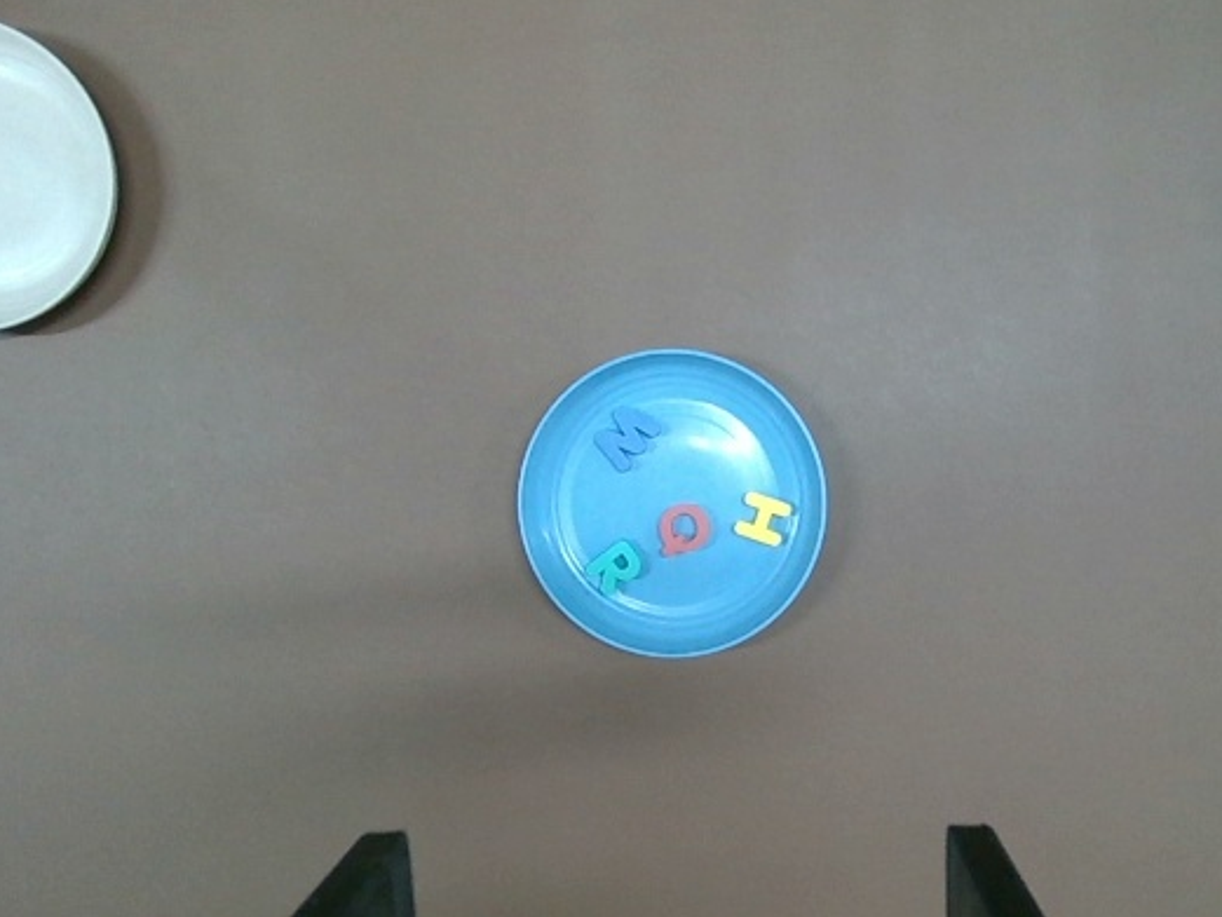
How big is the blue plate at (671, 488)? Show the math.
True size ~ 19.7 cm
Opposite edges: (564, 611), (780, 395)
Size in the image = sqrt((780 - 564)**2 + (611 - 395)**2) = 305 px
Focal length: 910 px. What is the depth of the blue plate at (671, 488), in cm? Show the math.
Distance from the camera = focal length * true size / size in the image = 910 * 19.7 / 305 = 58.8 cm
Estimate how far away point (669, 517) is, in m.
0.599
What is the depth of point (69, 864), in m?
0.636
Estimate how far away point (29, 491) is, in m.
0.615
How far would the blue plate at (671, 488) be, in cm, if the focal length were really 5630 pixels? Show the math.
Distance from the camera = focal length * true size / size in the image = 5630 * 19.7 / 305 = 363.6 cm
